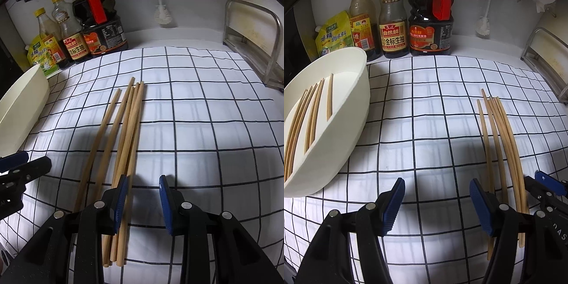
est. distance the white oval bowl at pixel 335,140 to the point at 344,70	209 mm
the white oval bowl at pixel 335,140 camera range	110 mm
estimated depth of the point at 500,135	176 mm
